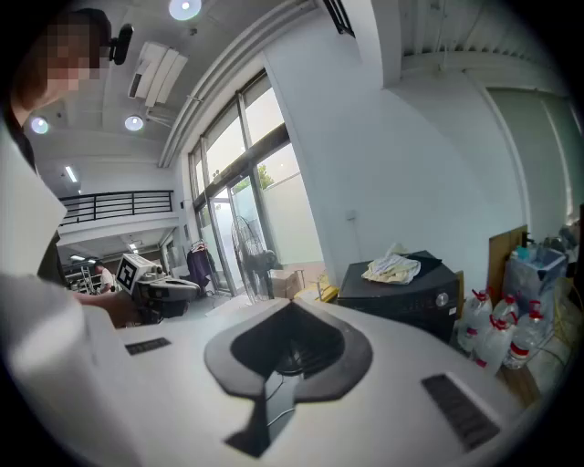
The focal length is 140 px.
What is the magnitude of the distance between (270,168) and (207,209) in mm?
2187

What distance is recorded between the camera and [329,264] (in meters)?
1.436

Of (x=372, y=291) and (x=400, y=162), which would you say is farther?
(x=400, y=162)

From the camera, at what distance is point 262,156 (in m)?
2.082

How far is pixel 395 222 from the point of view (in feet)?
3.436

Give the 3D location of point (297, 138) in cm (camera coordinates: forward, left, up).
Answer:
(142.4, -6.1, 110.6)

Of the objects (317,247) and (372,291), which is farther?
(317,247)

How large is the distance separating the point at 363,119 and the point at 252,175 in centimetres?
185.7

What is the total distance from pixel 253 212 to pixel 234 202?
2.069 feet

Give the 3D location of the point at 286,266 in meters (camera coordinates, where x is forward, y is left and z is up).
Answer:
(2.231, 0.079, -0.560)

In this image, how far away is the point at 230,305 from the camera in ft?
8.540

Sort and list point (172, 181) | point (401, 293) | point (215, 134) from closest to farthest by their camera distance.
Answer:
point (401, 293), point (215, 134), point (172, 181)

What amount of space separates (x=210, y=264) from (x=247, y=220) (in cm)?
179.3

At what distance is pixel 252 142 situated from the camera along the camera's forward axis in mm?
2226

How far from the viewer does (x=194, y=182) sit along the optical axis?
3.754 m

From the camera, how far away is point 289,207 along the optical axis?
2027 mm

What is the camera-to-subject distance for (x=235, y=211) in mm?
2715
